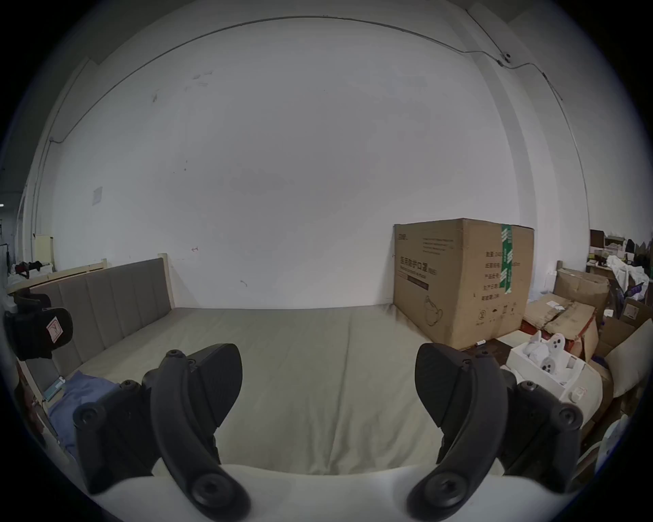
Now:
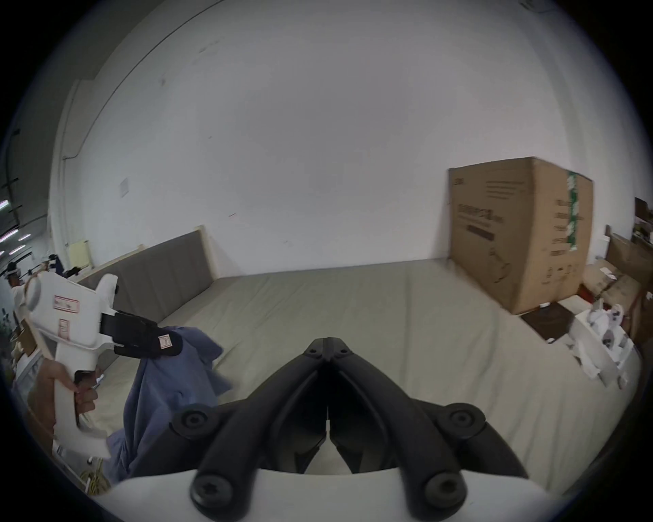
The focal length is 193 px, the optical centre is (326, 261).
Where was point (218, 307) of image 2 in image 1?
[174, 335]
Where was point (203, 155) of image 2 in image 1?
[177, 185]
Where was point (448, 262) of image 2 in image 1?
[391, 307]
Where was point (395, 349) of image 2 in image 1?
[331, 382]
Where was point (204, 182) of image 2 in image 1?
[174, 212]
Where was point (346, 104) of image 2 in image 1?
[311, 159]
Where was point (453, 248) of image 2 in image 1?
[396, 296]
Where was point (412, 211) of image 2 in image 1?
[359, 262]
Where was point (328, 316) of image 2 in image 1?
[275, 352]
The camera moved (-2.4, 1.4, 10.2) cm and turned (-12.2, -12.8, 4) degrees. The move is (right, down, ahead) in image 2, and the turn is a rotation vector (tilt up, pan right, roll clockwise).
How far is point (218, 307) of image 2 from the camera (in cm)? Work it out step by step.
Match in image 1: (174, 335)
Lens distortion: too large to triangulate
Estimated depth ≈ 79.3 cm
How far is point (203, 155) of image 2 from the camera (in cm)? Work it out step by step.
Match in image 1: (177, 185)
Lens distortion: too large to triangulate
Estimated depth ≈ 95.9 cm
